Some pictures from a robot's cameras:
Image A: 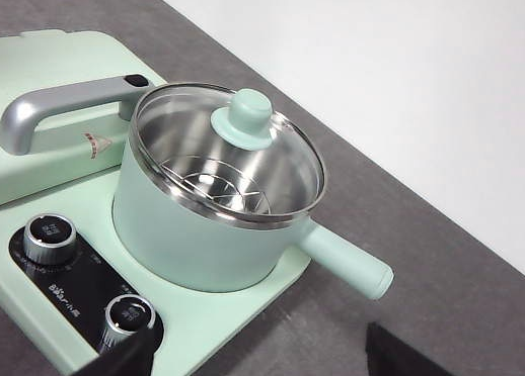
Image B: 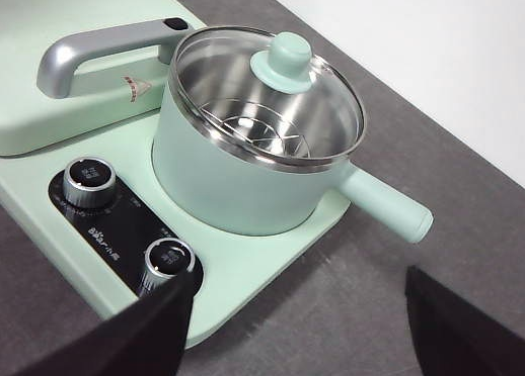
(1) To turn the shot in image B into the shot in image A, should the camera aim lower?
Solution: No.
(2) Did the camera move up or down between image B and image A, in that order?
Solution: Up.
